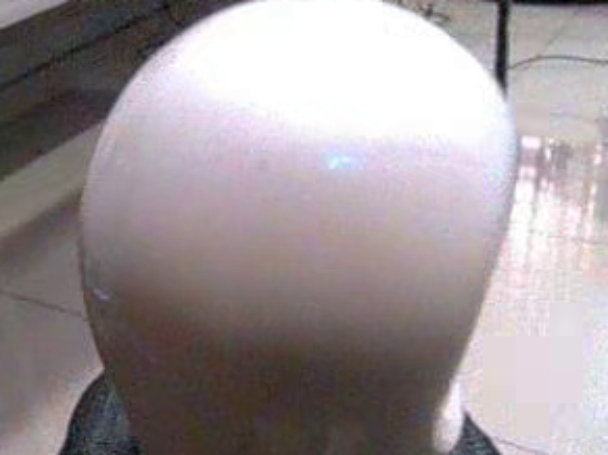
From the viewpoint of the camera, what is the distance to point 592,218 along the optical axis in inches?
54.51

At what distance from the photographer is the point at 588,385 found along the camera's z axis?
1.051m

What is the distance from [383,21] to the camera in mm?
64

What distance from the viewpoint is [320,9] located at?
0.064m
